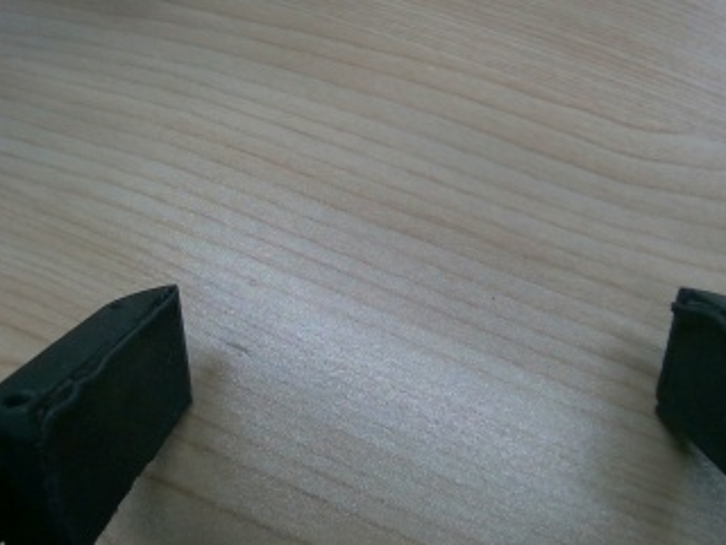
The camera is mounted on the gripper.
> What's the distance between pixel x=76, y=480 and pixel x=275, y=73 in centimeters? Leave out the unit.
11.1
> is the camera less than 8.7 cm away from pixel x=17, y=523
Yes
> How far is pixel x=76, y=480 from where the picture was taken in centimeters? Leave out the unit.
5.9
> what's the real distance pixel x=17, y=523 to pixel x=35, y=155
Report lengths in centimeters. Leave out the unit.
10.0
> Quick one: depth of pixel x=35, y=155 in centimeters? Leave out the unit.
12.6
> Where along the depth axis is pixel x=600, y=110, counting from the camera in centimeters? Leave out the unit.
12.7
